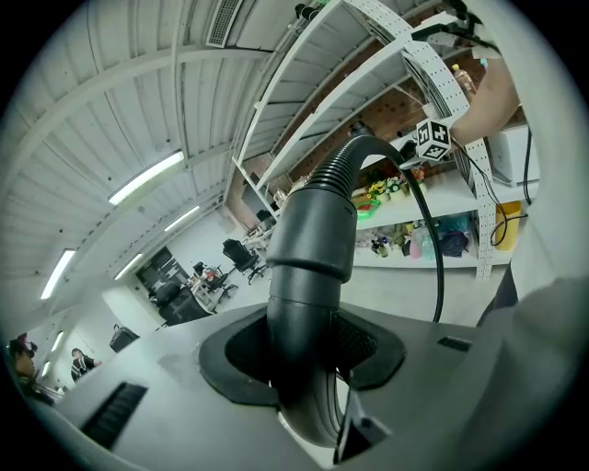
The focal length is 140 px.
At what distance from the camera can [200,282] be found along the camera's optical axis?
298.4cm

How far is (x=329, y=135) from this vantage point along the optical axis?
132.7 cm

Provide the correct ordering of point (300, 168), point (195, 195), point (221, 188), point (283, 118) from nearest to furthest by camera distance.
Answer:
point (283, 118) → point (300, 168) → point (195, 195) → point (221, 188)

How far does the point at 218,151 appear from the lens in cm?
238.2

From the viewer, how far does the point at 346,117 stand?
1039 mm

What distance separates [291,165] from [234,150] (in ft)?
5.343

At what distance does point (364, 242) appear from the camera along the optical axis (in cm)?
145.7

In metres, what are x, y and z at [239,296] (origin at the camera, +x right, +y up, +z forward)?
(-1.311, -1.360, 2.822)

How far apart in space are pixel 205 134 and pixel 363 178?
2.642 m

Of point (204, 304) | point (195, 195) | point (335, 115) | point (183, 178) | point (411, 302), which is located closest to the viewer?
point (411, 302)

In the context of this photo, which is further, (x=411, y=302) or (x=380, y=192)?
(x=380, y=192)

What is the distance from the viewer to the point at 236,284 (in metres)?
3.623

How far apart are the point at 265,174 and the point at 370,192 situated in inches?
42.32

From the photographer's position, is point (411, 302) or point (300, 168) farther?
point (300, 168)

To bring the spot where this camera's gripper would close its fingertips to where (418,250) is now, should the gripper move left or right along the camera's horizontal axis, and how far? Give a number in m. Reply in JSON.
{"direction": "right", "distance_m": 0.891}

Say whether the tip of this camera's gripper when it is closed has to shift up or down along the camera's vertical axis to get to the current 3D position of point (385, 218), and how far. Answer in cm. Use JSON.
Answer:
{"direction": "up", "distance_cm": 17.4}

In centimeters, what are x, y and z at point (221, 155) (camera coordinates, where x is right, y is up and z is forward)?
(-186.3, 191.5, 284.6)

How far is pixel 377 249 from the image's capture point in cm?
120.5

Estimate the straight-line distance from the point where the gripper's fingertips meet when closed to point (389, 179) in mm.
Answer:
1172

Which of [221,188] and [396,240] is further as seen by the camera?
[221,188]

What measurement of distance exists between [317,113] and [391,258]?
1.230 meters

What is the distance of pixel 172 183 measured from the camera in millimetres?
2302

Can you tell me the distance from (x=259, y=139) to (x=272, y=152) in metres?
0.569

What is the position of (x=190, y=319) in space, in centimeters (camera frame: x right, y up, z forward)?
(-132.8, -103.9, 131.4)

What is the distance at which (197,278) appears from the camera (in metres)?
3.140

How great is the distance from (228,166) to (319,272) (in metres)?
4.396

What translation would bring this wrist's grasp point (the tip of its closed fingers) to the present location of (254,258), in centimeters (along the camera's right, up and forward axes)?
(-105.4, -48.0, 307.6)
